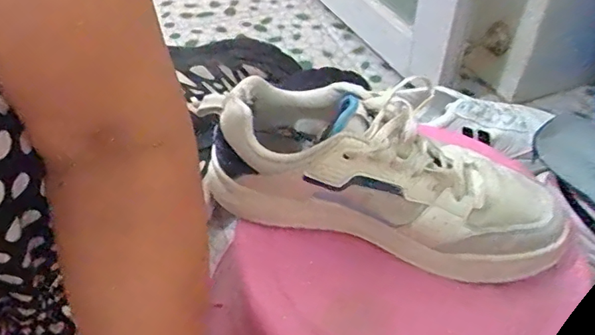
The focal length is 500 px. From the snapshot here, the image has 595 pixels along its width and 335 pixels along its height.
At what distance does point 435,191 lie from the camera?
1.231 ft

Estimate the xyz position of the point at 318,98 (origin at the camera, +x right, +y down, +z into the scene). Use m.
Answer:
(0.018, -0.059, 0.425)

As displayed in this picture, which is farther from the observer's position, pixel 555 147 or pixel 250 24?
pixel 250 24

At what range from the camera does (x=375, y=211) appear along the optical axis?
39.0 centimetres

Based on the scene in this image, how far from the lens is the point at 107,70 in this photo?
0.21 m

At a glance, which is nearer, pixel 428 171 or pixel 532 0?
pixel 428 171

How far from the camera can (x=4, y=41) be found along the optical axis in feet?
0.60

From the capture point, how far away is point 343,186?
1.196 feet

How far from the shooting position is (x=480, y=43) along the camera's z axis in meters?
0.86

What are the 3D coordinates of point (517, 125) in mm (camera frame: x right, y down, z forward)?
(291, -55, 659)

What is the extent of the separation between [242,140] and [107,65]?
0.589 ft

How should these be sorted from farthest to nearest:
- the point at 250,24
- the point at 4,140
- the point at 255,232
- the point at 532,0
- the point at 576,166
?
the point at 250,24, the point at 532,0, the point at 576,166, the point at 255,232, the point at 4,140

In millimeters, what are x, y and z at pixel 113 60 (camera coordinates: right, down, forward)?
(-78, -45, 212)

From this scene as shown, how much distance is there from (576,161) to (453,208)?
282 mm

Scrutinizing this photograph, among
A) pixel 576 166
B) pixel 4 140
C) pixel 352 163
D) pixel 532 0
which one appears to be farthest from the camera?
pixel 532 0

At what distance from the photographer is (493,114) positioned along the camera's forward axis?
66.4 cm

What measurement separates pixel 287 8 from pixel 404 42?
0.31m

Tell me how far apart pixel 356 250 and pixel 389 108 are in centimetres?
12.4

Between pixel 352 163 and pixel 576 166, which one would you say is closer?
pixel 352 163

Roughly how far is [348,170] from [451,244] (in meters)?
0.10

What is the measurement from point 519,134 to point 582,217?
0.14 meters

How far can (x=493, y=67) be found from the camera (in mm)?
985

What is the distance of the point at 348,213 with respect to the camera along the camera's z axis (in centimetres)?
40.5
